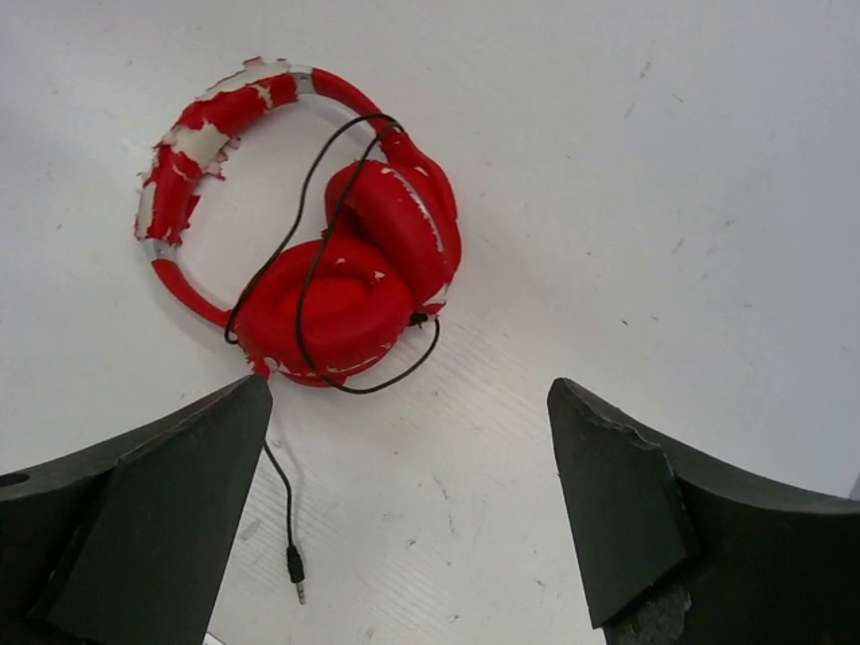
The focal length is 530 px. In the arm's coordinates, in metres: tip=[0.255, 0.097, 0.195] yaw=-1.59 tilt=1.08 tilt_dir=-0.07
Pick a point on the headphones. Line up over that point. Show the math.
Headphones: pixel (343, 289)
Where the gripper would land: (389, 411)
Offset right in the picture ≈ -0.028 m
Offset up in the picture ≈ 0.061 m
Picture right, in the arm's axes = (cos(yaw), sin(yaw)) = (cos(-1.59), sin(-1.59)) = (-0.019, -1.000)
Picture up, in the arm's axes = (-sin(yaw), cos(yaw)) = (1.000, -0.019)
Move = offset right × picture right + offset up × picture up = -0.028 × (-0.019, -1.000) + 0.061 × (1.000, -0.019) = (0.062, 0.027) m
Goal = tip + move = (0.255, 0.097) + (0.062, 0.027) = (0.317, 0.124) m
Length of the move = √(0.062² + 0.027²) = 0.068 m
Lined up to begin with (within 0.02 m)? 0.068 ≥ 0.02, so no
